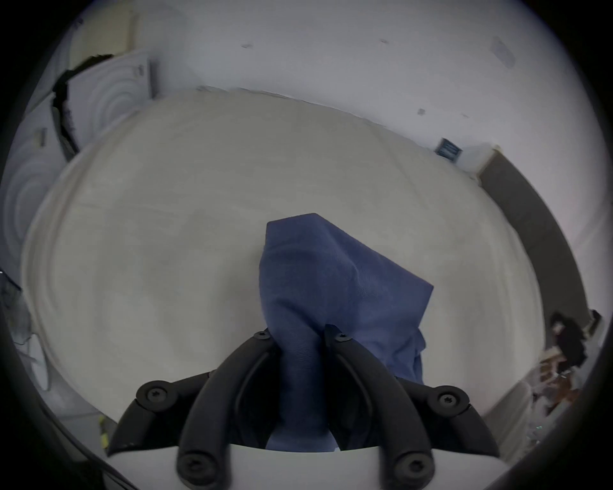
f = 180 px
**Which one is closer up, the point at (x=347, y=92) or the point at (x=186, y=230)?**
the point at (x=186, y=230)

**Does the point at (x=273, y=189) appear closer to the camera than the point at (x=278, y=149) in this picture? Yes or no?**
yes

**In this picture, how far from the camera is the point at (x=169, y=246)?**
18.8 centimeters

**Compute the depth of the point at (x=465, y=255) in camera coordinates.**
32.3 centimeters

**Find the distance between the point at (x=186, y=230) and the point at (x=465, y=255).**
54.6 centimeters

